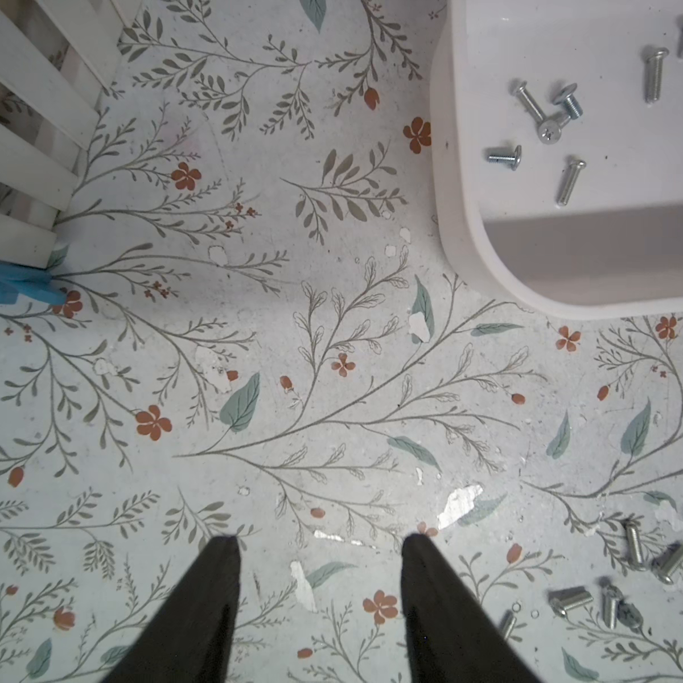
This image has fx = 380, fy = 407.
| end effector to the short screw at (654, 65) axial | 17.8 cm |
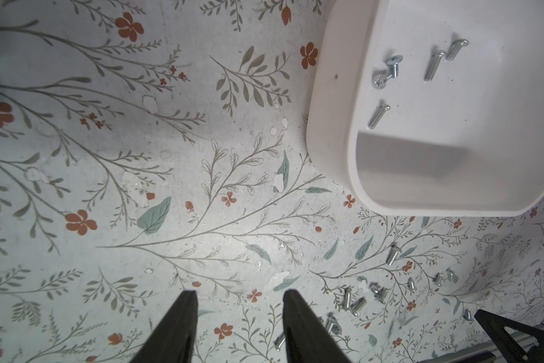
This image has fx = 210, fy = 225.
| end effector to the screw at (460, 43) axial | 15.8 cm |
